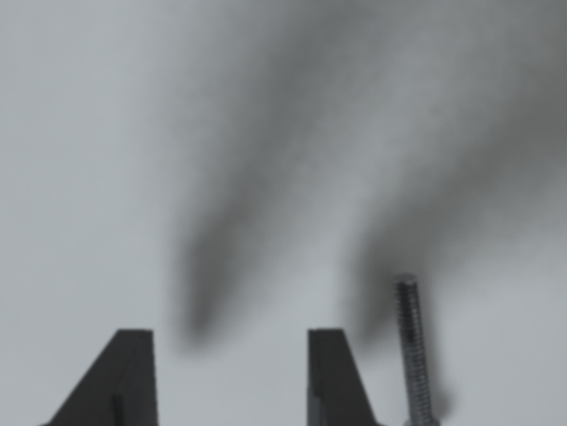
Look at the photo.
the bolt located at <415, 363> range from camera ... 124 millimeters
Euclidean the bolt located at <415, 363>–point <122, 129> ... 73 millimeters
point <122, 129> camera depth ... 121 millimeters
point <412, 341> observed depth ... 123 millimeters
point <535, 71> depth from viewpoint ... 115 millimeters
point <330, 194> / point <272, 240> distance ... 15 millimeters
distance camera to point <330, 194> ... 122 millimeters
